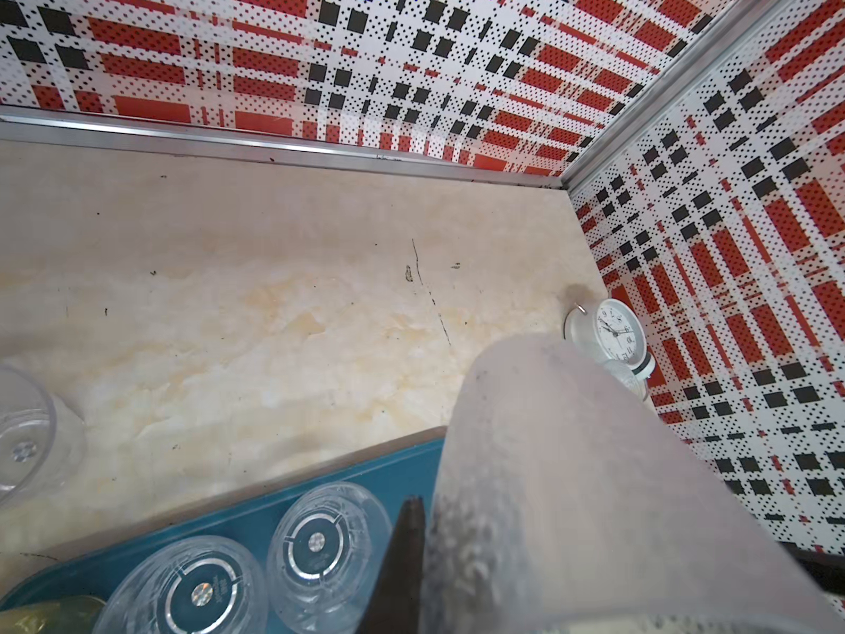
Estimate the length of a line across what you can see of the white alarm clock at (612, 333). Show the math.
True size ≈ 13.6 cm
Edge pixels: (575, 307), (654, 363)
Size in pixels = √((654 − 575)² + (363 − 307)²) = 97 px
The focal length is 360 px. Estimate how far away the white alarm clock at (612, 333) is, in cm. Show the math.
Distance = focal length × true size / size in pixels = 360 × 13.6 / 97 = 50.5 cm
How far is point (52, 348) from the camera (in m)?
0.288
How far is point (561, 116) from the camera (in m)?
0.588
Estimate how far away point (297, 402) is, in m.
0.353
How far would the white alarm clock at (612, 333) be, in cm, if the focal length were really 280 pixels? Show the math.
Distance = focal length × true size / size in pixels = 280 × 13.6 / 97 = 39.3 cm
